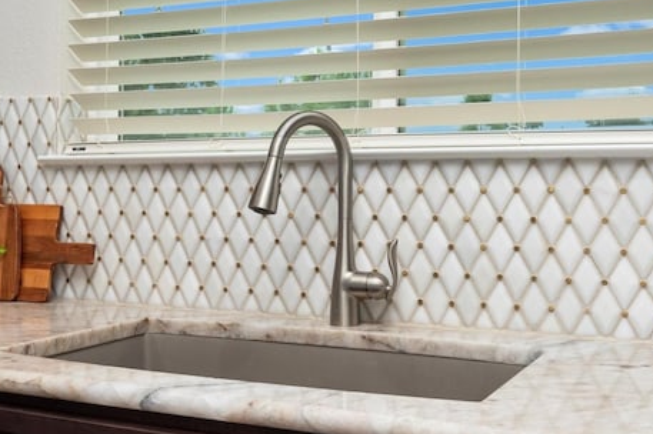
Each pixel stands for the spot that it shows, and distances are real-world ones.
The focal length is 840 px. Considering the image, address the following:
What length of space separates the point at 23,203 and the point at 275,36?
766 millimetres

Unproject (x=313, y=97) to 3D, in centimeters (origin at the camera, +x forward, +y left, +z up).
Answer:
(177, 3, 25)

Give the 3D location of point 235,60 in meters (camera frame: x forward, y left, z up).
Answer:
(1.84, 0.20, 0.34)

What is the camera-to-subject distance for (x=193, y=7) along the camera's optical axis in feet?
6.27

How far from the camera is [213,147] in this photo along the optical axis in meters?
1.87

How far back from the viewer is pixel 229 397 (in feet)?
3.46

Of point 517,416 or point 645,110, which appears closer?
point 517,416

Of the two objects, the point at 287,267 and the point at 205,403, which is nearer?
the point at 205,403

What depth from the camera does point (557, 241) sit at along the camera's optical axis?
1541 mm

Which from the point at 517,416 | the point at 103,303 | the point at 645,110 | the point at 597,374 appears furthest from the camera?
the point at 103,303

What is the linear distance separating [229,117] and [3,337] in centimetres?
68

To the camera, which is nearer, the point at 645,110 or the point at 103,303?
the point at 645,110

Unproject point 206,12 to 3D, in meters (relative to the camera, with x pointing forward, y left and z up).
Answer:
(1.88, 0.27, 0.46)

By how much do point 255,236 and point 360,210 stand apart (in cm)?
25

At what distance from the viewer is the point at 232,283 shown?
182 centimetres

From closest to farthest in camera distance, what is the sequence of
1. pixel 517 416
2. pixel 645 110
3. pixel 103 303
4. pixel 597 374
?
pixel 517 416
pixel 597 374
pixel 645 110
pixel 103 303

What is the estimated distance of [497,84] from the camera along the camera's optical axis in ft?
5.27

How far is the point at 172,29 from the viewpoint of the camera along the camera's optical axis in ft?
6.28

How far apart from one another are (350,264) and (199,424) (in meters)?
0.58

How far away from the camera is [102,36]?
6.56ft

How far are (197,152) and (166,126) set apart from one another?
12cm

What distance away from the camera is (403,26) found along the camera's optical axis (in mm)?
1684

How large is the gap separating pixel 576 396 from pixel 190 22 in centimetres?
123
